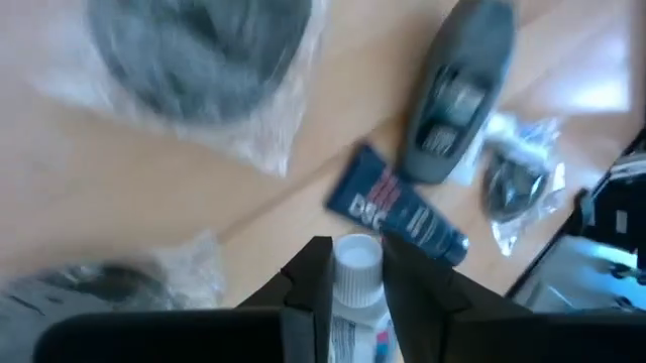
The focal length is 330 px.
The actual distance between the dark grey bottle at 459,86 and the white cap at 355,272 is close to 13.3cm.
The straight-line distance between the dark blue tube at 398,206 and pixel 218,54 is 12.1cm.
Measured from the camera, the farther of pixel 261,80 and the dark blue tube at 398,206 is the dark blue tube at 398,206.
